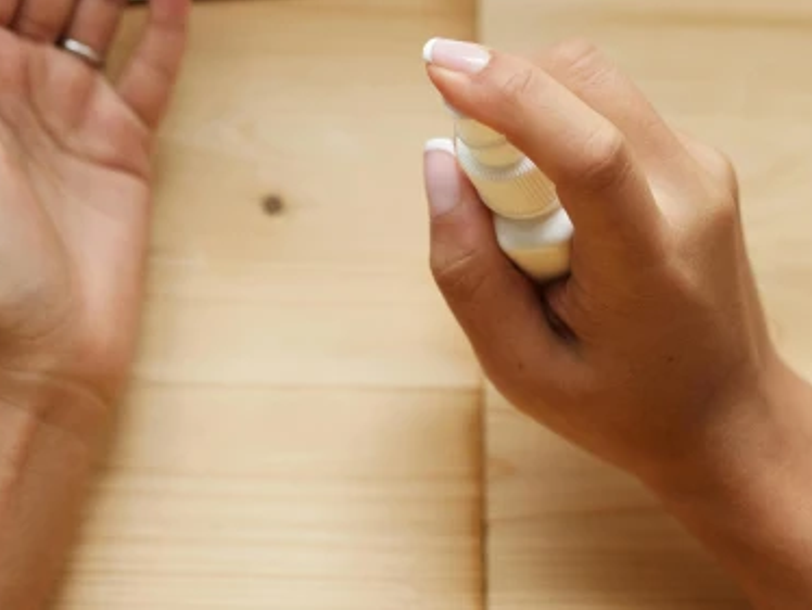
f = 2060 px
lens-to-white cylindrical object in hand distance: 0.58 meters
